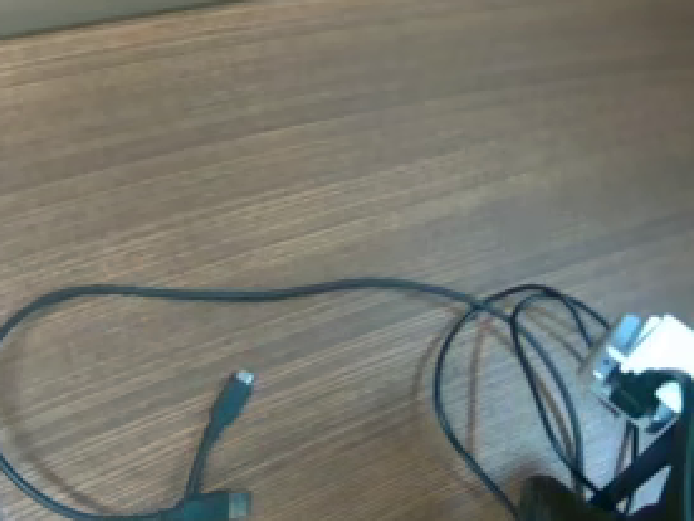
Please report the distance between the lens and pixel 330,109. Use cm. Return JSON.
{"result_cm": 51.0}
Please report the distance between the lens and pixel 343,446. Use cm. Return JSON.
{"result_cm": 42.5}
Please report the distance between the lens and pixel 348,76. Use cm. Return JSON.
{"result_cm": 52.5}
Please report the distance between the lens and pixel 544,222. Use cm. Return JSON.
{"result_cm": 53.0}
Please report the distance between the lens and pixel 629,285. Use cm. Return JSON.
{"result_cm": 53.2}
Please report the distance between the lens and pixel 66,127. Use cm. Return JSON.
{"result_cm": 44.3}
